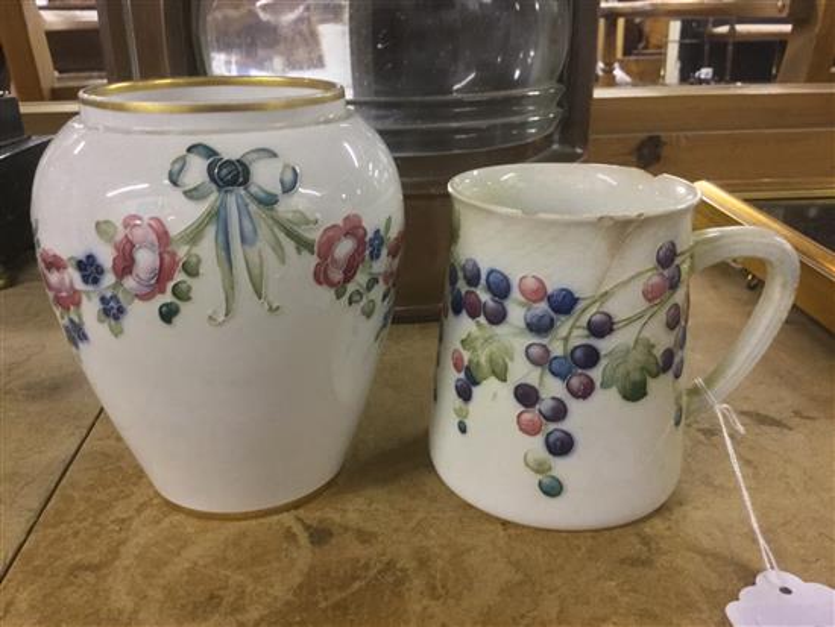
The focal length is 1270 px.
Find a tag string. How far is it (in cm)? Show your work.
Position in the image: (737, 471)
Edges: (700, 378), (778, 576)
Size in pixels = √((778 - 700)² + (576 - 378)²) = 213 px
Physical size ≈ 6.9 cm
Distance = focal length · physical size / size in pixels = 1270 · 6.9 / 213 = 41.1 cm
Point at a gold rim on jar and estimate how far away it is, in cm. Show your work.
Position in the image: (210, 107)
Edges: (79, 97), (343, 91)
Size in pixels = √((343 - 79)² + (97 - 91)²) = 264 px
Physical size ≈ 7.5 cm
Distance = focal length · physical size / size in pixels = 1270 · 7.5 / 264 = 36.1 cm
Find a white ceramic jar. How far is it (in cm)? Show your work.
Position in the image: (223, 275)
Edges: (190, 81), (263, 509)
Size in pixels = √((263 - 190)² + (509 - 81)²) = 434 px
Physical size ≈ 12.0 cm
Distance = focal length · physical size / size in pixels = 1270 · 12.0 / 434 = 35.1 cm
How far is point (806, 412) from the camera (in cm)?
45.9
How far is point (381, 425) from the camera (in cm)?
45.0
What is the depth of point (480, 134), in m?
0.52
